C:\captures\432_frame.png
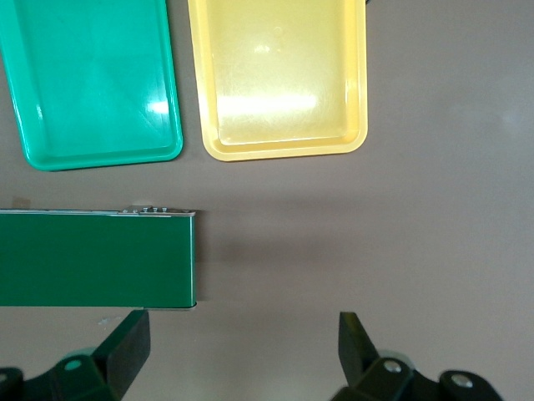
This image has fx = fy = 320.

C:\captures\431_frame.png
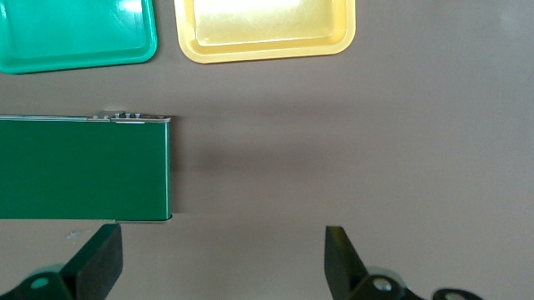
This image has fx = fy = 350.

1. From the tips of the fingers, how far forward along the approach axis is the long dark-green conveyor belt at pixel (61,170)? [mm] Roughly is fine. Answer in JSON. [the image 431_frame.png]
{"estimate_mm": 328}
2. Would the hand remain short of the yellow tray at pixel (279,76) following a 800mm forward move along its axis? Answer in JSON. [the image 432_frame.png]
{"estimate": false}
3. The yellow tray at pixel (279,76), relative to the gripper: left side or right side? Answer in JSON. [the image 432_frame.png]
{"estimate": "right"}
